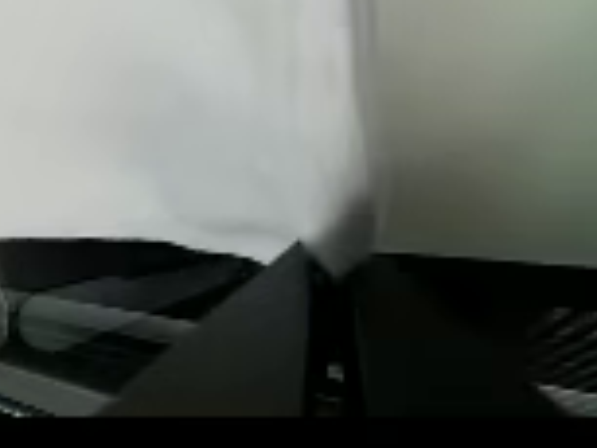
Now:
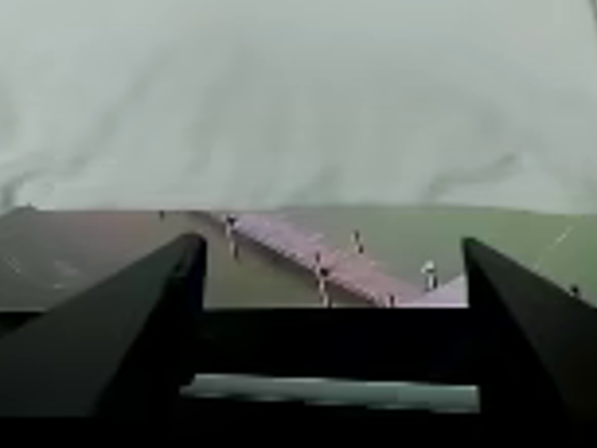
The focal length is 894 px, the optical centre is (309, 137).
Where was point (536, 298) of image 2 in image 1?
on the gripper
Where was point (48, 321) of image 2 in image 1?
on the gripper
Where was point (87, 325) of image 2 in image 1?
on the gripper
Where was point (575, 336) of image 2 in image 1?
on the gripper
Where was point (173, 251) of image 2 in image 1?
on the gripper
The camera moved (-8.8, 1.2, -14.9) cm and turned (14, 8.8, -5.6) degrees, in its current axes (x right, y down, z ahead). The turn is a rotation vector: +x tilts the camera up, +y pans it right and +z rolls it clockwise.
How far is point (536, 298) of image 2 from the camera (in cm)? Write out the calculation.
In image 1: it moves with the camera, so can't triangulate
Depth ≈ 13.5 cm
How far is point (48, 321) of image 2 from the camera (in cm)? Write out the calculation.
In image 1: it moves with the camera, so can't triangulate
Depth ≈ 12.3 cm
